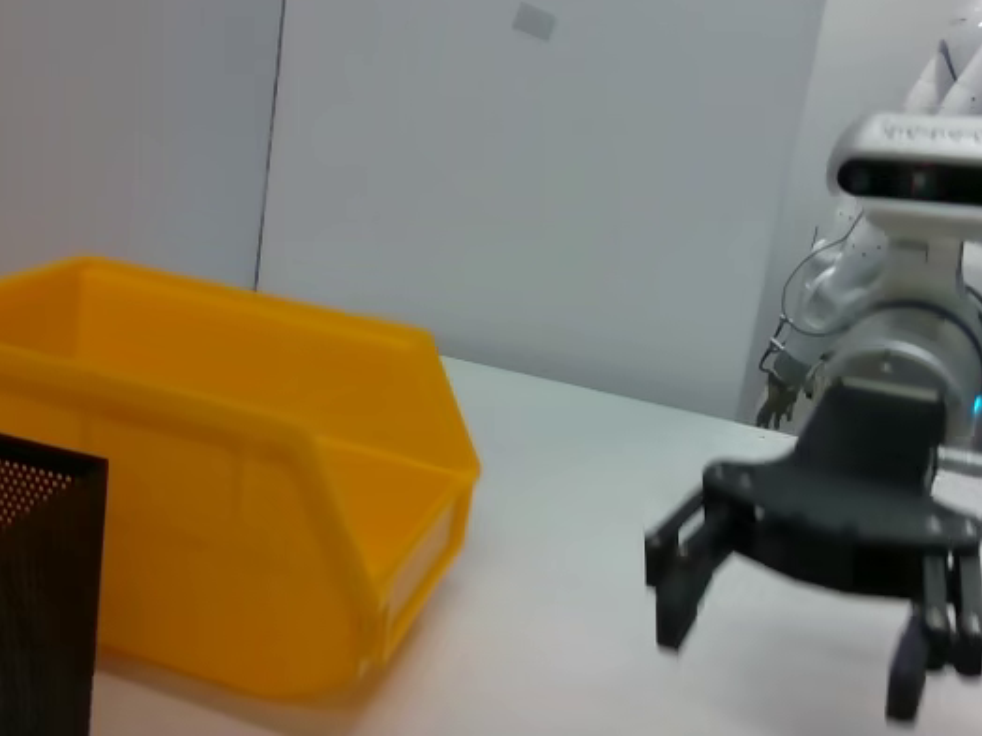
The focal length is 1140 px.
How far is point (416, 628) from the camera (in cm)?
50.9
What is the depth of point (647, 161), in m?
0.86
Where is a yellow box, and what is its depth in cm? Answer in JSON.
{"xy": [297, 469], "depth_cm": 40.1}
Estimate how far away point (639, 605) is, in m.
0.56
